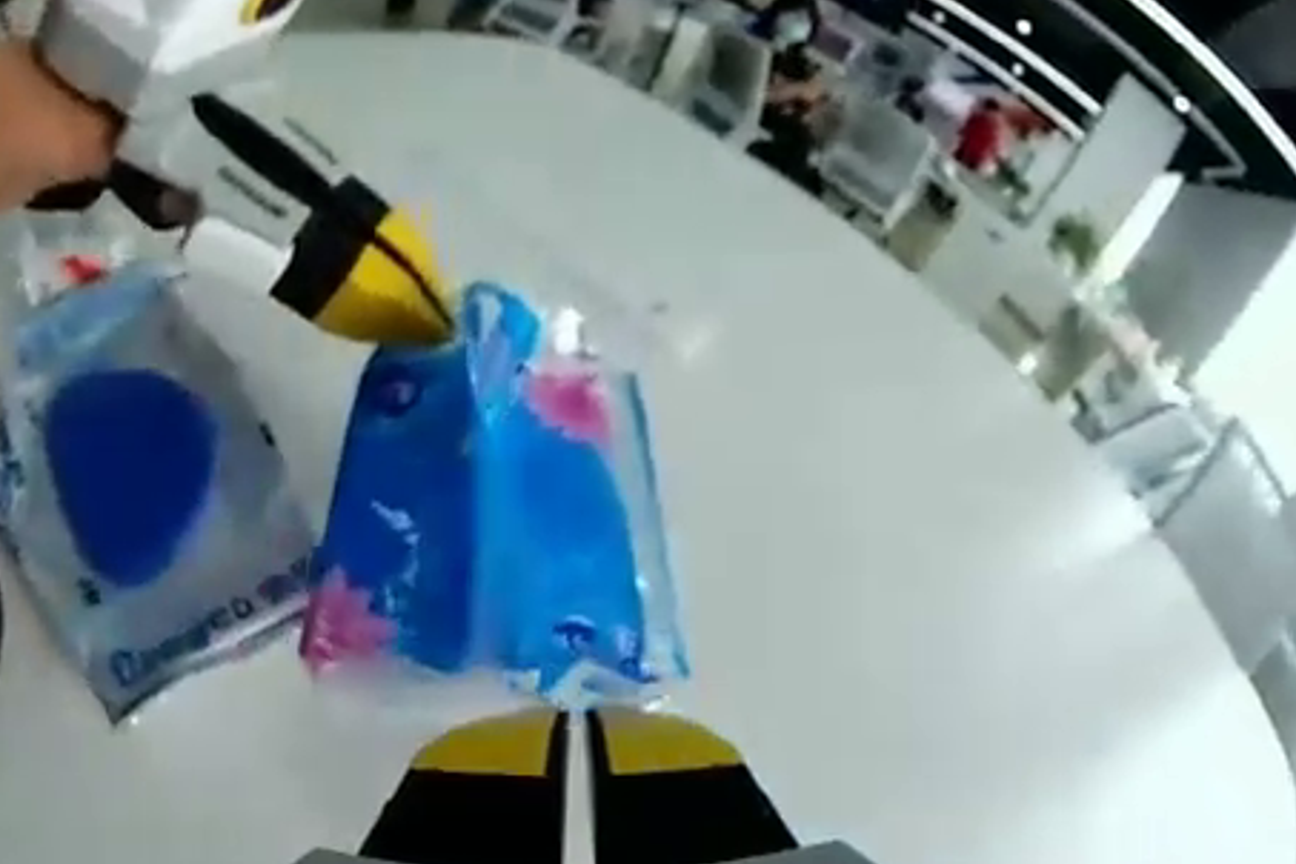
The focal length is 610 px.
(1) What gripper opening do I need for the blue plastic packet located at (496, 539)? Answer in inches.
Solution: roughly 4 inches
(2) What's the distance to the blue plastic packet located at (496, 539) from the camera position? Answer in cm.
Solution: 16 centimetres.
